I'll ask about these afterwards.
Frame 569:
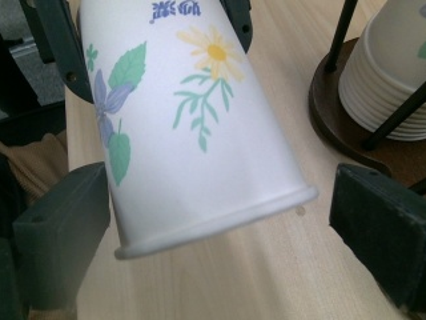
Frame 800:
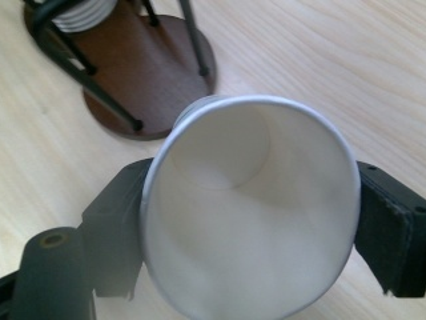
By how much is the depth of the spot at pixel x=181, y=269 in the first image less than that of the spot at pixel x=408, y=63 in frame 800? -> 3.2 cm
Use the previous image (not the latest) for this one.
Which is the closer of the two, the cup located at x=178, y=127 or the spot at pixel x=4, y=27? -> The cup located at x=178, y=127
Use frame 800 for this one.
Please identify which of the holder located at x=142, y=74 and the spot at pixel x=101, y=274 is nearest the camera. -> The spot at pixel x=101, y=274
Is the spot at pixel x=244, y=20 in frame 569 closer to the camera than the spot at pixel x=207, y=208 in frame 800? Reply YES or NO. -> YES
